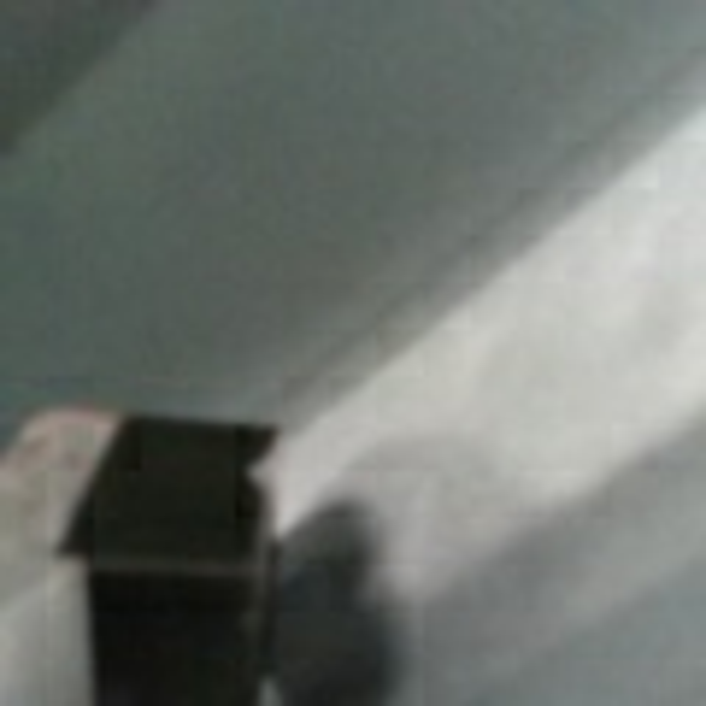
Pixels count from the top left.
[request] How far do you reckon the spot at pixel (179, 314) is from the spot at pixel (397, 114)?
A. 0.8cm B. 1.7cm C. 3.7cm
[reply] C. 3.7cm
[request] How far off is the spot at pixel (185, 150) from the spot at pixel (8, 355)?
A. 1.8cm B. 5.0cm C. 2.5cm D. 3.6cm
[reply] D. 3.6cm
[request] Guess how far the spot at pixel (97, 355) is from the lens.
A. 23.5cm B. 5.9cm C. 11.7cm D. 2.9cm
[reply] C. 11.7cm
